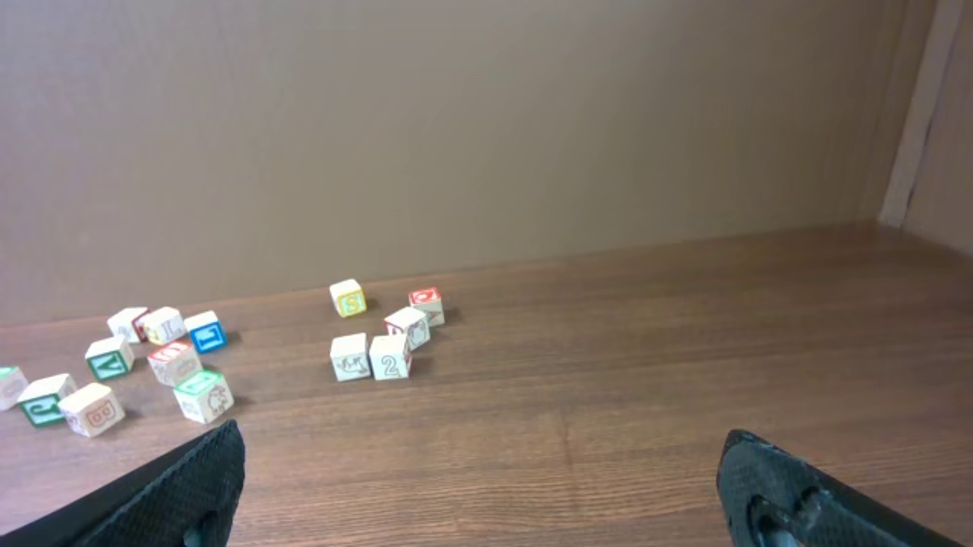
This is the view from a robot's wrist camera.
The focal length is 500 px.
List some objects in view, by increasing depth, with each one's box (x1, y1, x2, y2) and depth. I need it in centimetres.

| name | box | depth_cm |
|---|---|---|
| white letter block | [175, 371, 234, 424] | 40.9 |
| white letter block | [58, 383, 125, 438] | 41.1 |
| white letter block | [18, 374, 76, 428] | 42.8 |
| white letter block | [369, 334, 412, 380] | 43.4 |
| white letter block | [330, 333, 371, 381] | 43.9 |
| white letter block | [147, 340, 202, 387] | 46.8 |
| white letter block | [385, 307, 430, 349] | 47.6 |
| white letter block | [85, 336, 134, 380] | 49.2 |
| white letter block | [409, 287, 445, 327] | 51.0 |
| blue letter block | [185, 311, 228, 354] | 51.9 |
| white letter block | [141, 307, 187, 345] | 53.9 |
| white letter block | [106, 307, 149, 343] | 54.7 |
| white letter block | [330, 280, 366, 318] | 55.3 |

